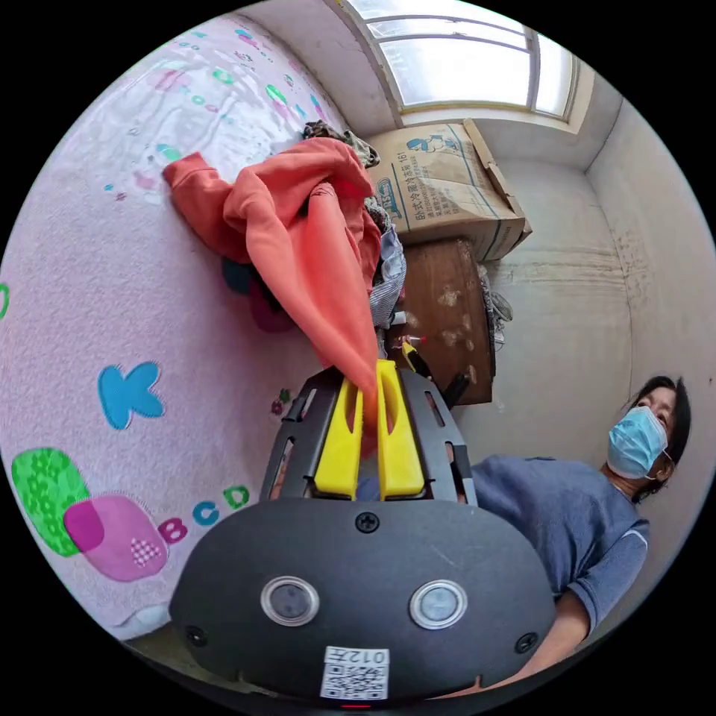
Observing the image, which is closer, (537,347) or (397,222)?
(397,222)

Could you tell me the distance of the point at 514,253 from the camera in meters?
1.554

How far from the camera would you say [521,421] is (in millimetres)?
1582

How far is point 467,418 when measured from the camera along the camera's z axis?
5.725 ft

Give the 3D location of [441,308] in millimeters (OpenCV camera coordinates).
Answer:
(513, -359, 1250)

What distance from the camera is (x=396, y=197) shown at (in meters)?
1.110

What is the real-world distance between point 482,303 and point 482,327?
0.152 meters

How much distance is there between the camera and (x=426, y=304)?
1.274 m

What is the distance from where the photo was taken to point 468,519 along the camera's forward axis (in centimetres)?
4.6

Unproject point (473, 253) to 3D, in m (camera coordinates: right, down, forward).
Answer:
(0.736, -0.718, 1.134)

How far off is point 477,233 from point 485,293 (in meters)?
0.418

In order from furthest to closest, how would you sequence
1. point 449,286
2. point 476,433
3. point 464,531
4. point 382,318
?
point 476,433
point 449,286
point 382,318
point 464,531

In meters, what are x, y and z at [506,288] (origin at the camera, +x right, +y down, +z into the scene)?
(1.385, -0.724, 1.624)

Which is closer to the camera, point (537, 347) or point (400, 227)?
point (400, 227)

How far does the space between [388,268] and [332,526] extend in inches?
34.92

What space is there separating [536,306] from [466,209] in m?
1.222

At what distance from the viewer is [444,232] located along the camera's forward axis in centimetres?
112.6

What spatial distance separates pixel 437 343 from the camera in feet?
4.227

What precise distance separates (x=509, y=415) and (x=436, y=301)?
1.300 m

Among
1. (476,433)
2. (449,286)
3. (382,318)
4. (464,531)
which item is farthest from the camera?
(476,433)

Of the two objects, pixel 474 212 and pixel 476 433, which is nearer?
pixel 474 212

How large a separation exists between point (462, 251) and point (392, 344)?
2.543 feet

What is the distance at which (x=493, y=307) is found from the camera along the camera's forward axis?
3.972ft
